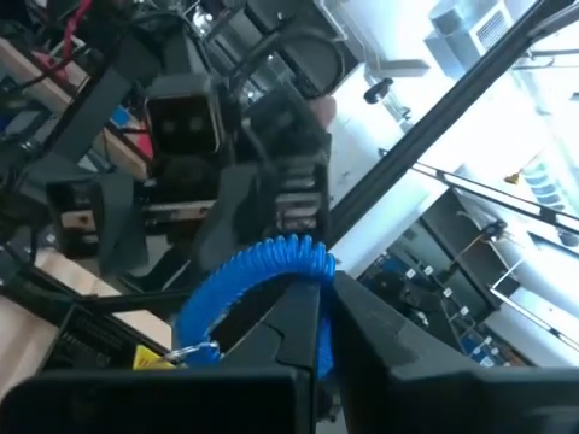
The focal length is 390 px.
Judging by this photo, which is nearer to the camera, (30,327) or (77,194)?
(77,194)

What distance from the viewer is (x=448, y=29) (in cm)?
292.2

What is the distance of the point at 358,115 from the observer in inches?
166.36

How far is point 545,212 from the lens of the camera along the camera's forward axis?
2723mm

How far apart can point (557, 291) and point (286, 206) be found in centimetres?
482.6

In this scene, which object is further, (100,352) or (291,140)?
(100,352)

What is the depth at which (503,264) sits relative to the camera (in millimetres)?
4441

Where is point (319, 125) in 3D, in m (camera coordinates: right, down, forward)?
(0.024, -0.074, 0.317)

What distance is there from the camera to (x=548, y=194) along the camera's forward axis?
2.968 metres

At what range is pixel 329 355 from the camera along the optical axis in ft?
0.312

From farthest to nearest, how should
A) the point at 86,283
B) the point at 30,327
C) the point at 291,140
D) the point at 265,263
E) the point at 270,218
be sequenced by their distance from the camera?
the point at 86,283, the point at 30,327, the point at 291,140, the point at 270,218, the point at 265,263

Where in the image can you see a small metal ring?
[198,353]

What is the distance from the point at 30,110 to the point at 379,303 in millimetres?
2576

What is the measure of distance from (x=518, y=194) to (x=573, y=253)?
4.323 ft

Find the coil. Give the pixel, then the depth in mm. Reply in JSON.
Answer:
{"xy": [290, 254], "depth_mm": 103}

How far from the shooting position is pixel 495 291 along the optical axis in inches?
175.17

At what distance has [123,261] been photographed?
0.704 ft

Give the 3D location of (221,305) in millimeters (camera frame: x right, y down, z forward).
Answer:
(-19, 25, 109)

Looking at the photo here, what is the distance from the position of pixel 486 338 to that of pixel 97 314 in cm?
477.5
